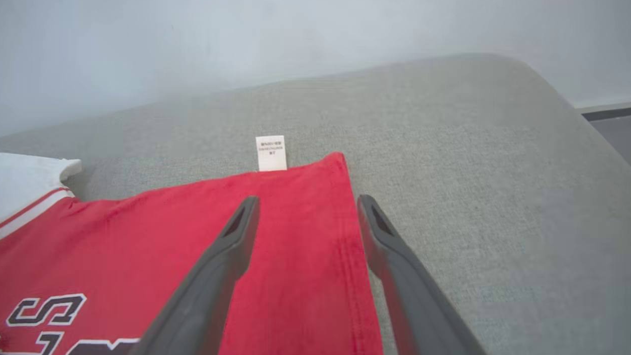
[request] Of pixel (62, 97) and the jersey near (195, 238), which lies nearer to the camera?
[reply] the jersey near (195, 238)
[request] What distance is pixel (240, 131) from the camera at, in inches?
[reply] 10.9 in
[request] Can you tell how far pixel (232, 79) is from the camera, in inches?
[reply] 19.3 in
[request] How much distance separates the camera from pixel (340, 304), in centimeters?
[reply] 16.0 cm
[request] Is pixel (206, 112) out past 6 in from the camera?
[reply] yes
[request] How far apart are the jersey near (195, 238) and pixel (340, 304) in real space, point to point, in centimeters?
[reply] 12.8 cm
